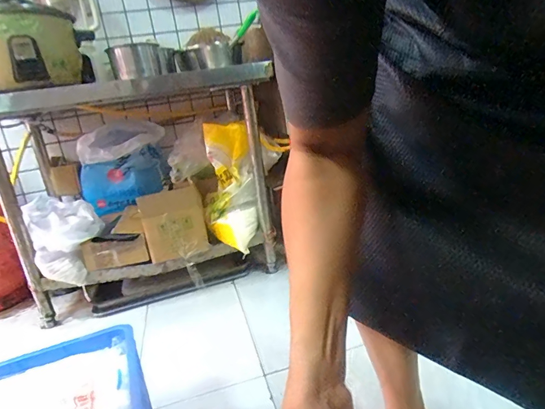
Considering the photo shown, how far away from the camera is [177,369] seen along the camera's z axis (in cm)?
121.0

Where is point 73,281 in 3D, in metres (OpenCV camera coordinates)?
(-0.655, 0.254, 1.289)

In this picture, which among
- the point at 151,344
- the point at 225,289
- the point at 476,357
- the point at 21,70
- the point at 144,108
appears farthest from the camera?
the point at 144,108

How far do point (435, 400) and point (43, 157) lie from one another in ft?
5.123

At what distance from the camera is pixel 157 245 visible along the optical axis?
1.329 metres

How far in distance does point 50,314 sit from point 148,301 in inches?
12.08

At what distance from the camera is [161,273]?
141.0cm

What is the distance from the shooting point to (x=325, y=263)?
36.1 cm

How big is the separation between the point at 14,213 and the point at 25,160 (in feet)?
1.209

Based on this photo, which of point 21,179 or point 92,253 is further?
point 21,179

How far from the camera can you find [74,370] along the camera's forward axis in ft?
2.376

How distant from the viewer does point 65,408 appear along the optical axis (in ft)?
2.132

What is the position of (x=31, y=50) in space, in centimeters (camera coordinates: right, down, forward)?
(-65.0, -41.5, 104.5)

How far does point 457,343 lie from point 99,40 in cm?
160.4

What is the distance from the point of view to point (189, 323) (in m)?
1.346

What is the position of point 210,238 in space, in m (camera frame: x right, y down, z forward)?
(-0.227, 0.123, 1.419)

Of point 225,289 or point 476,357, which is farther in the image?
point 225,289

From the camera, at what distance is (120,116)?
1607 mm

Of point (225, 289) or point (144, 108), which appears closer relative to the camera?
point (225, 289)

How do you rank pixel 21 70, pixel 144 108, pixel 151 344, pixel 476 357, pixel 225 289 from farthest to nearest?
pixel 144 108
pixel 225 289
pixel 151 344
pixel 21 70
pixel 476 357

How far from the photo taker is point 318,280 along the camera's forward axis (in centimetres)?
35.9

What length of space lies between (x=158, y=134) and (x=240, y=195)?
0.481 meters

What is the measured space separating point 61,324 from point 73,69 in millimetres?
852
